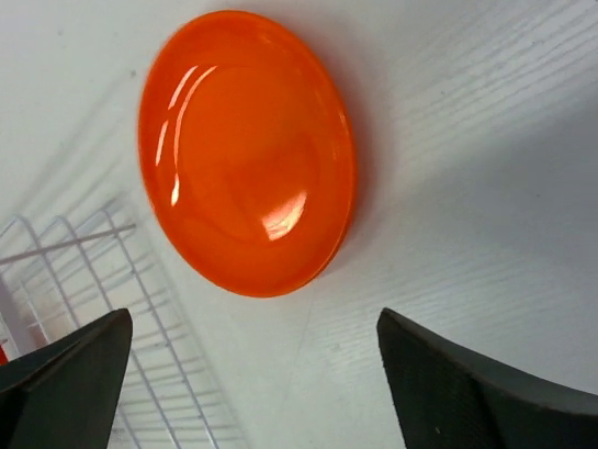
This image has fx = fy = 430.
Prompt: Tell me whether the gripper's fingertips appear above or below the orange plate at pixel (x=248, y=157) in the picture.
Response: Below.

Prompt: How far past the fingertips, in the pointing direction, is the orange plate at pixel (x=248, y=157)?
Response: Approx. 10.6 centimetres.

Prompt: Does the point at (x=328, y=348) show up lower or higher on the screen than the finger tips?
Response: Lower.

